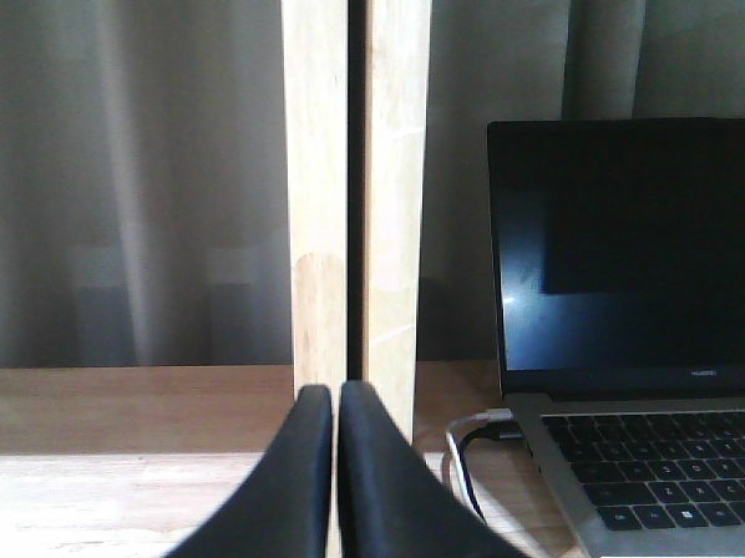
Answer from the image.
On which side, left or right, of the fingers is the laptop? Right
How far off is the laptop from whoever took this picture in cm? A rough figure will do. Approximately 45cm
